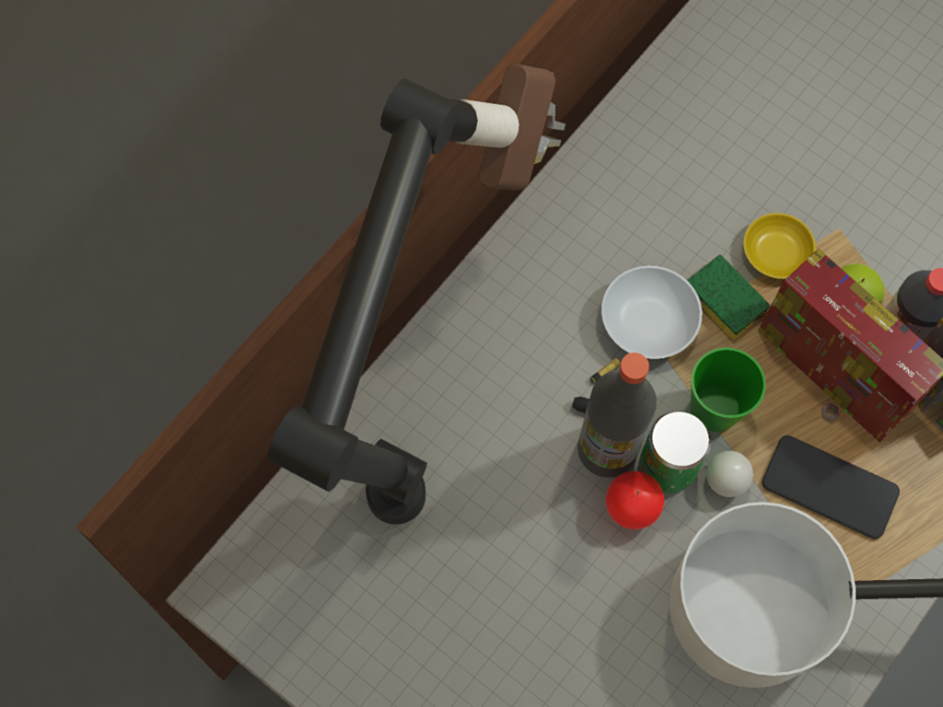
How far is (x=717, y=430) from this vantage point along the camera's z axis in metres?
1.882

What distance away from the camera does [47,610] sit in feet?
8.523

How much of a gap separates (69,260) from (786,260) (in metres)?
1.460

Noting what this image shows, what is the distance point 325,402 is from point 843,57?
110.3 centimetres

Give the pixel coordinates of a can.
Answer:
(675, 450)

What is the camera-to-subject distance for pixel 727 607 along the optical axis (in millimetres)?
1810

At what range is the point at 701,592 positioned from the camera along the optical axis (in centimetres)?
181.6

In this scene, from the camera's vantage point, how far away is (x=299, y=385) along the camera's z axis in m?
1.889

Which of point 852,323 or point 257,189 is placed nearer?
point 852,323

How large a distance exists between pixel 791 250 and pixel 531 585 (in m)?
0.568

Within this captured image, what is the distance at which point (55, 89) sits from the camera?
9.727 feet

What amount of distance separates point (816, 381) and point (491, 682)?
0.564 m

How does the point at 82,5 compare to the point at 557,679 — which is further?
the point at 82,5

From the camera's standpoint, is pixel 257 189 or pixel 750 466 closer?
pixel 750 466

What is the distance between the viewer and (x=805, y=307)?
1.795m

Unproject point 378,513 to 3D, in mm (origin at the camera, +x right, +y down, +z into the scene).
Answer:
(-112, 194, 1818)

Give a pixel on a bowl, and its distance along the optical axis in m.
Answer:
[778, 244], 1.982 m

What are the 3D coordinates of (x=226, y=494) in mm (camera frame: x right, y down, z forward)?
(-314, 181, 1916)

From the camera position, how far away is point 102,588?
261.3 centimetres
